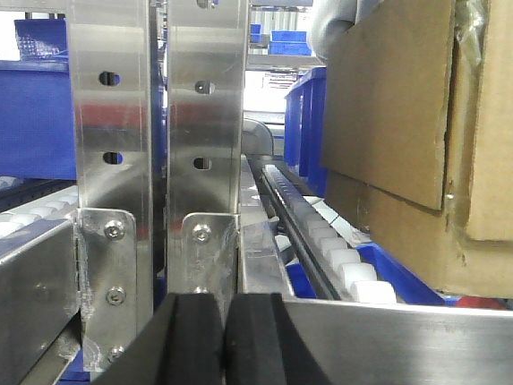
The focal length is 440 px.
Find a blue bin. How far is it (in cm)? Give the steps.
Pixel: (6, 120)
Edge pixels: (6, 175), (10, 62)
Apparent size = sqrt((10 - 6)**2 + (175 - 62)**2) = 113 px
Real size ~ 17.0 cm
Depth = focal length * real size / apparent size = 440 * 17.0 / 113 = 66.2 cm
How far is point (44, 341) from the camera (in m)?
0.264
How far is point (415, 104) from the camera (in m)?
0.302
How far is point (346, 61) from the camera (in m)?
0.492
